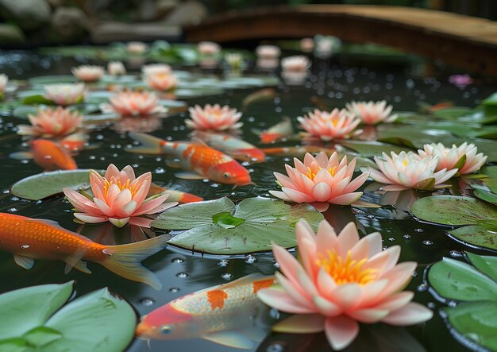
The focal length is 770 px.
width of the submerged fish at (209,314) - 2.0 in
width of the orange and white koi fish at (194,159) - 2.0 in
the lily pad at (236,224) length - 7.8 in
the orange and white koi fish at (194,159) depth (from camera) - 45.2 in
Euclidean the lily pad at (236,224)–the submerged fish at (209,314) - 7.1 in
